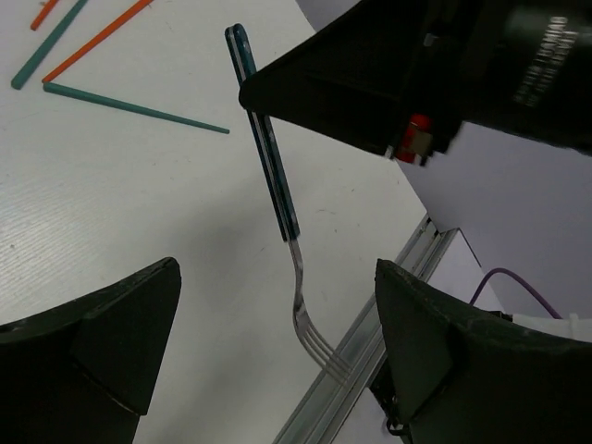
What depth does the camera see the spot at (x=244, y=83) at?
18.2 centimetres

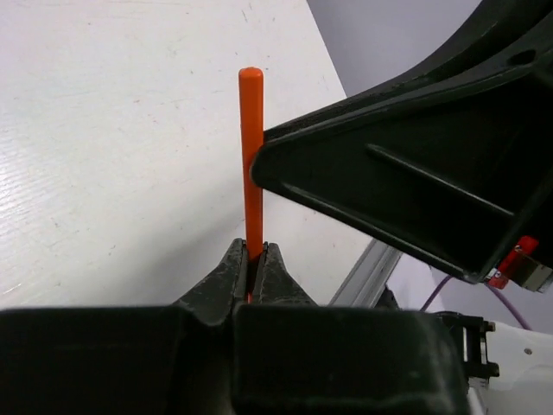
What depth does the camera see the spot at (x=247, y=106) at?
9.5 centimetres

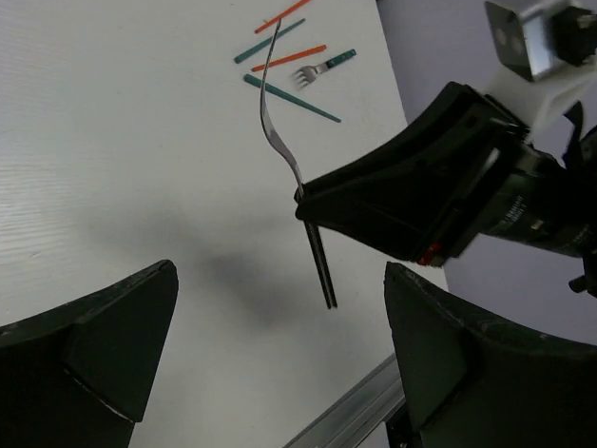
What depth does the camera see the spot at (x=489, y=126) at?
19.1 centimetres

